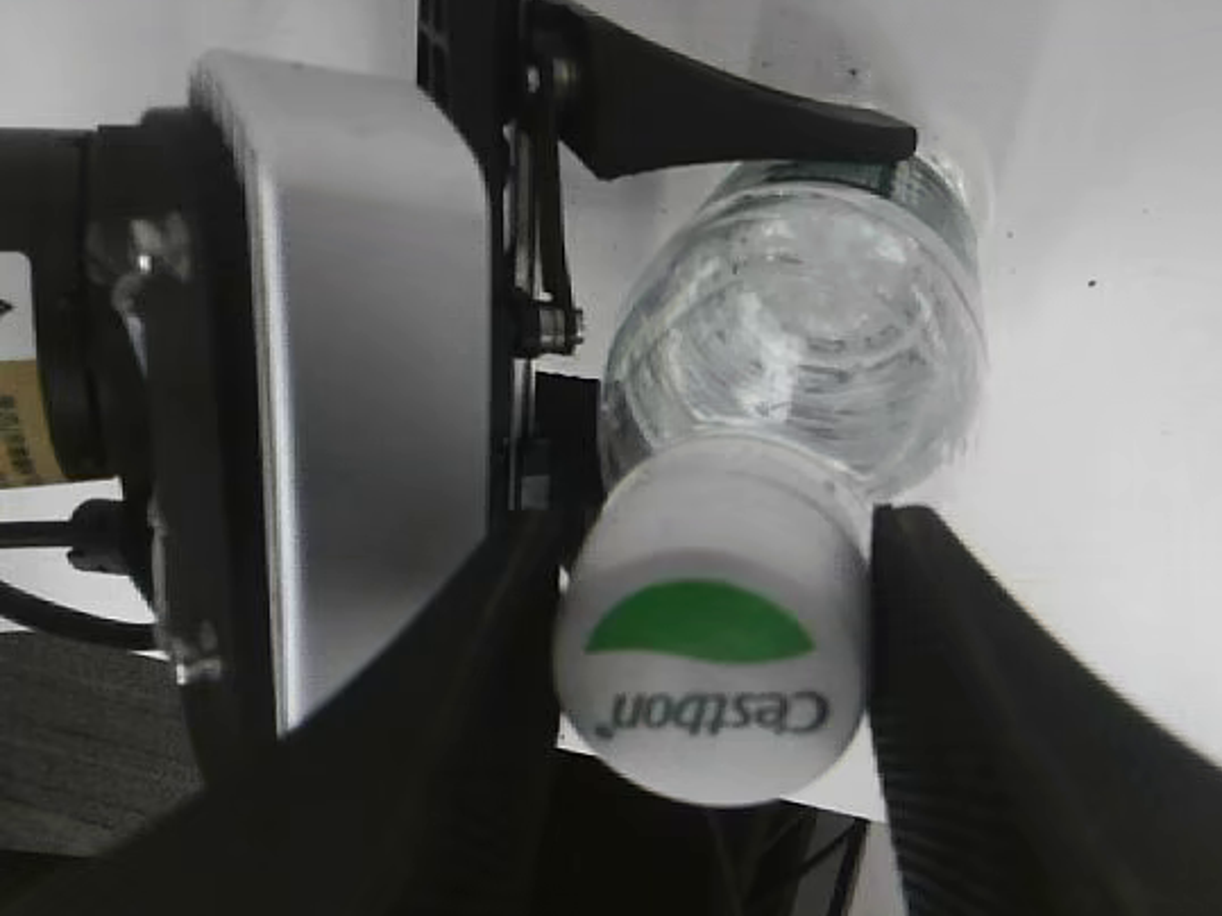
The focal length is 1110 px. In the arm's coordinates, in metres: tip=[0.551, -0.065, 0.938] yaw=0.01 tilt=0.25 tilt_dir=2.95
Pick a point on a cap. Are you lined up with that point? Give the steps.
Cap: at (710, 642)
Going straight down, the gripper lands at: (720, 593)
Gap right in the image ≈ 0.002 m
Gap up in the image ≈ 0.005 m (measured parallel to the ground, though from here the point appears below the landing spot)
Image right, in the arm's axes = (cos(yaw), sin(yaw)) = (cos(0.01), sin(0.01)) = (1.000, 0.010)
Image up, in the arm's axes = (-sin(yaw), cos(yaw)) = (-0.010, 1.000)
Move = gap right · image right + gap up · image up = 0.002 · (1.000, 0.010) + 0.005 · (-0.010, 1.000) = (0.002, 0.005) m
New position = tip + move = (0.551, -0.065) + (0.002, 0.005) = (0.553, -0.060) m
Distance to move = √(0.002² + 0.005²) = 0.005 m
Lined up (within 0.02 m)? 0.005 < 0.02, so yes
